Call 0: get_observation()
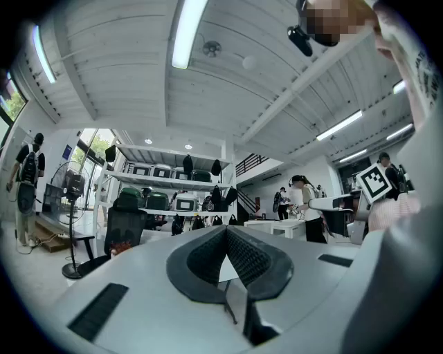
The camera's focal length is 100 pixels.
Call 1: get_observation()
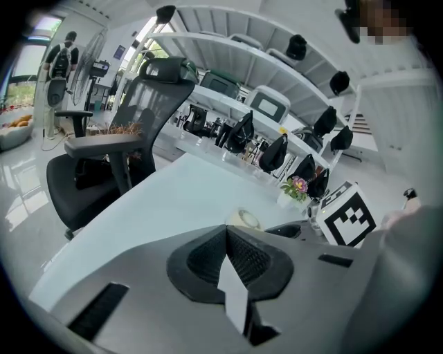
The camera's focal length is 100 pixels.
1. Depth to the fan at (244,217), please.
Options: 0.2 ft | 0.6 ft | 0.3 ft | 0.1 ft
0.6 ft
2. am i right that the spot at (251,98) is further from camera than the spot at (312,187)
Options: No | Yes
No
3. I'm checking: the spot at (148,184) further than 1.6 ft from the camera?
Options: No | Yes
No
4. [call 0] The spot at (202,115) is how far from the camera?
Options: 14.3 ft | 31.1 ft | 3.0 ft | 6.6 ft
6.6 ft
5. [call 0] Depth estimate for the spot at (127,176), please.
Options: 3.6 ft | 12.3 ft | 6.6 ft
3.6 ft
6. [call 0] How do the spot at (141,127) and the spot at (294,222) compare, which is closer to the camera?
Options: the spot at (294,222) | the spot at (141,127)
the spot at (294,222)
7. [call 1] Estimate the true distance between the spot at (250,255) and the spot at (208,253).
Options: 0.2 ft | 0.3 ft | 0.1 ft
0.1 ft
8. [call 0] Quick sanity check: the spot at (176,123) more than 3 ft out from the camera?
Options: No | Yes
Yes
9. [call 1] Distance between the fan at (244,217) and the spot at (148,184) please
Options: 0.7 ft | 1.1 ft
0.7 ft
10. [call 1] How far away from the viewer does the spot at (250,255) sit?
0.2 ft
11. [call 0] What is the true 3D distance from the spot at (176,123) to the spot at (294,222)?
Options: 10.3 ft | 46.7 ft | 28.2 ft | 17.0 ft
10.3 ft
